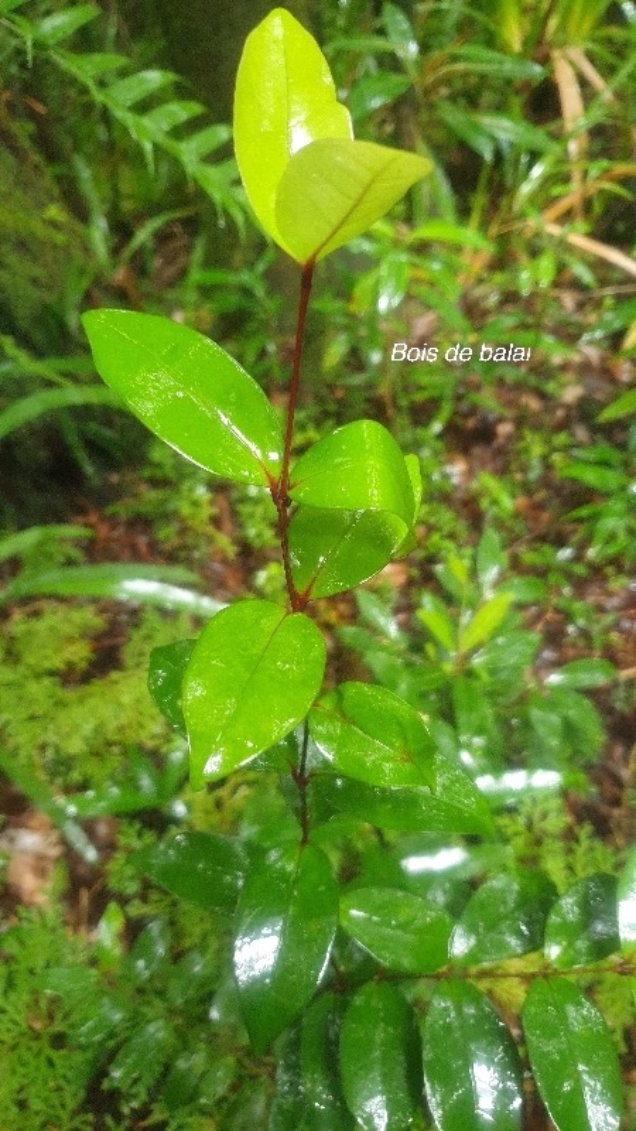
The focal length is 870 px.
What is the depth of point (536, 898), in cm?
35.9
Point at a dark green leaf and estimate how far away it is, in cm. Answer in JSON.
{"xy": [283, 938], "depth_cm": 28.0}
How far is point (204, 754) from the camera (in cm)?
20.1
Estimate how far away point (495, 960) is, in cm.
34.8
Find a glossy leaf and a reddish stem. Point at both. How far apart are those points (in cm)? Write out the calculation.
Glossy leaf: at (280, 108), depth ~ 20.6 cm
Reddish stem: at (289, 437), depth ~ 21.0 cm
Gap across the image ~ 7.8 cm
Depth gap = 21.0 - 20.6 = 0.4 cm
Total distance = sqrt(gap across the image**2 + depth gap**2) = sqrt(7.8**2 + 0.4**2) = 7.8 cm
